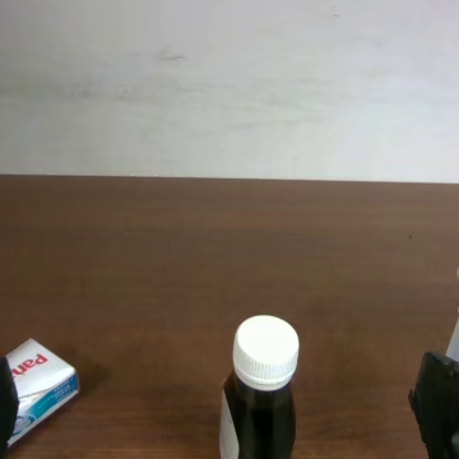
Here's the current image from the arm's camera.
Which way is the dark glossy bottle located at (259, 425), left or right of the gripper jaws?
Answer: right
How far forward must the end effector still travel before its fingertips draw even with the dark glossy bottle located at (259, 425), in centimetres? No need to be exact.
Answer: 6 centimetres
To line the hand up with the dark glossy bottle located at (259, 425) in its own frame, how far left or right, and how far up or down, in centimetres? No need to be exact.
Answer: 2 centimetres to the right, then 9 centimetres down
